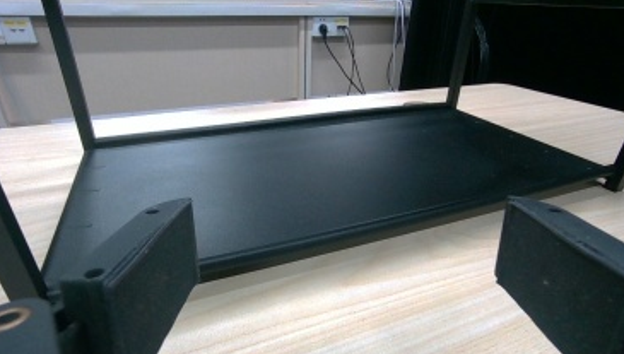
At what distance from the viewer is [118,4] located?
123.7 cm

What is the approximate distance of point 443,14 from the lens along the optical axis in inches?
50.07

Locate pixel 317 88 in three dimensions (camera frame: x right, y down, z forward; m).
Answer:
(0.023, -0.398, 1.685)

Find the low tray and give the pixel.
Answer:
(323, 180)

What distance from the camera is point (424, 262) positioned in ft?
0.653

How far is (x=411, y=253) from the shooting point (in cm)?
20.5

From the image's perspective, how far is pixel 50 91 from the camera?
130.6 cm

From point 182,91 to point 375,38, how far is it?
34.47 inches

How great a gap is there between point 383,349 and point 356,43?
1.668m

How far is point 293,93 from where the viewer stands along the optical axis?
166.3 centimetres

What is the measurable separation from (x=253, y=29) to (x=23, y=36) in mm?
760

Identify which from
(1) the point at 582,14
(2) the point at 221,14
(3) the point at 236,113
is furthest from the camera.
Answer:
(2) the point at 221,14

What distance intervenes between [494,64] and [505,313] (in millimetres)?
1276

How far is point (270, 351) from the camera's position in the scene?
0.147 meters

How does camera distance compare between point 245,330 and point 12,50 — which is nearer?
point 245,330

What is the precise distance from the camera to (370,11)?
5.167 feet

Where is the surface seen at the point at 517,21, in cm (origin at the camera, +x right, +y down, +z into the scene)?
(63.7, -48.3, 115.2)

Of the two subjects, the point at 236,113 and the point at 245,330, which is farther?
the point at 236,113
